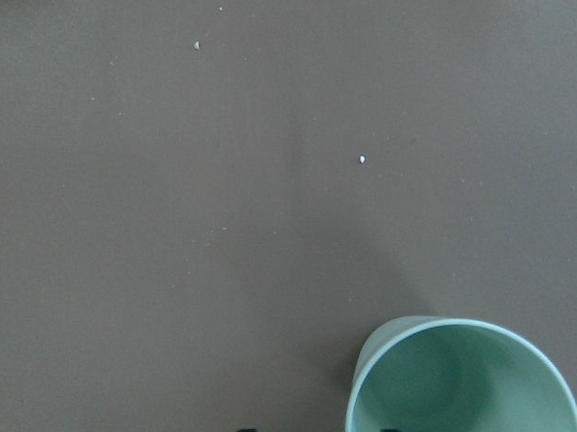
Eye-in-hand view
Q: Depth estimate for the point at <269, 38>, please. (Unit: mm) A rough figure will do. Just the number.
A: 242
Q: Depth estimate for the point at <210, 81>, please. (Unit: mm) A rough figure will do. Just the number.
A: 243
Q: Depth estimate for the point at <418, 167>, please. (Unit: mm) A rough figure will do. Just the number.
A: 230
